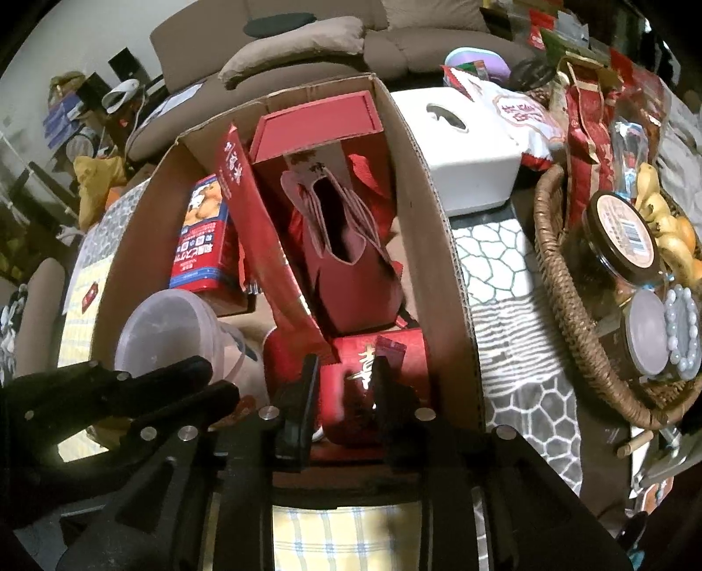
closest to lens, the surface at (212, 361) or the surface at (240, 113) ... The surface at (212, 361).
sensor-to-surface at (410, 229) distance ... 21.5 cm.
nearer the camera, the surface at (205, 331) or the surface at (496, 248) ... The surface at (205, 331).
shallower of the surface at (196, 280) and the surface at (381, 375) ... The surface at (381, 375).
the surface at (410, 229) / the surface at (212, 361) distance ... 17.8 cm.
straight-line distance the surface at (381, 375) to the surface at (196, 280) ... 19.7 cm.
